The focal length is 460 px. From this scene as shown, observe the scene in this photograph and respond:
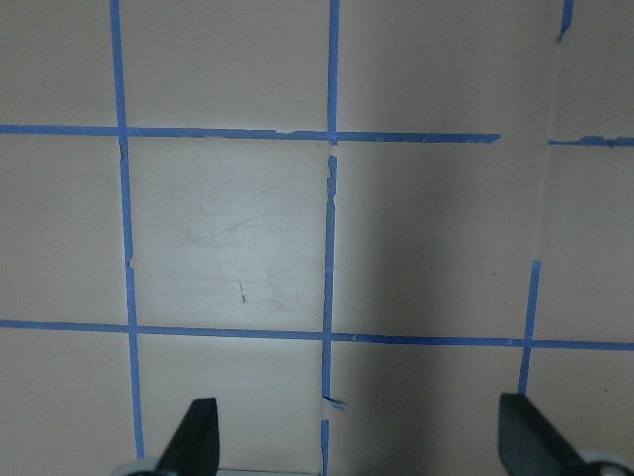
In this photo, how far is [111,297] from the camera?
56.4 cm

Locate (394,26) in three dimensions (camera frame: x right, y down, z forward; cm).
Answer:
(8.0, -22.8, 49.1)

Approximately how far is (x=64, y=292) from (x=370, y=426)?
0.417 metres

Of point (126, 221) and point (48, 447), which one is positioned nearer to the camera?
point (126, 221)

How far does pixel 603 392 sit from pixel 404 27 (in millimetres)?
492

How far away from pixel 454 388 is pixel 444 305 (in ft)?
0.353

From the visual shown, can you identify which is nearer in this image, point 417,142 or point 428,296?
point 417,142

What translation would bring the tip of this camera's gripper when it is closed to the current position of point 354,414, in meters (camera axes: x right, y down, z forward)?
(0.031, 0.162, 0.420)

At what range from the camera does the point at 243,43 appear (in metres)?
0.501

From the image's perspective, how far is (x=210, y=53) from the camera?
1.654 feet

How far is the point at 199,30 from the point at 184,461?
0.490 m

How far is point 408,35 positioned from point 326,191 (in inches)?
7.46

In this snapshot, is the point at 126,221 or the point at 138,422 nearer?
the point at 126,221

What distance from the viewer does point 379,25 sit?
491 millimetres

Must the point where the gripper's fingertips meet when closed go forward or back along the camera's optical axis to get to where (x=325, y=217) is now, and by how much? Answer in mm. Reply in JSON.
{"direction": "forward", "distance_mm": 373}

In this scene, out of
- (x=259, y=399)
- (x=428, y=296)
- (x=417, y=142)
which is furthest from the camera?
(x=259, y=399)

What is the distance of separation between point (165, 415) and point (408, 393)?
311mm

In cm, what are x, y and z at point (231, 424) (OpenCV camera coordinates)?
(-11.4, 23.8, 59.0)

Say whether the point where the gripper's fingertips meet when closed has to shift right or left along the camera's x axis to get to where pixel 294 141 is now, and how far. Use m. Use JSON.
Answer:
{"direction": "left", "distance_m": 0.041}

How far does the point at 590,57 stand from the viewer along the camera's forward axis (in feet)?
1.602

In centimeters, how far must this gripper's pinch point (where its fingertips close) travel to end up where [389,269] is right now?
38.9

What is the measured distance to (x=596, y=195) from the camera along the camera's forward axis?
0.516m

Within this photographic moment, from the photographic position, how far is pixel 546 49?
48.9 centimetres

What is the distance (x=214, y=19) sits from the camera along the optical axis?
1.632ft

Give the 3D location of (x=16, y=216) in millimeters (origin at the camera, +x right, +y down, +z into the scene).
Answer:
(-364, -28, 549)

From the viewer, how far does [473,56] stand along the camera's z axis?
493 millimetres

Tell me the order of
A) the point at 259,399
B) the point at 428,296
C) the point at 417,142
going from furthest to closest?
the point at 259,399 > the point at 428,296 > the point at 417,142
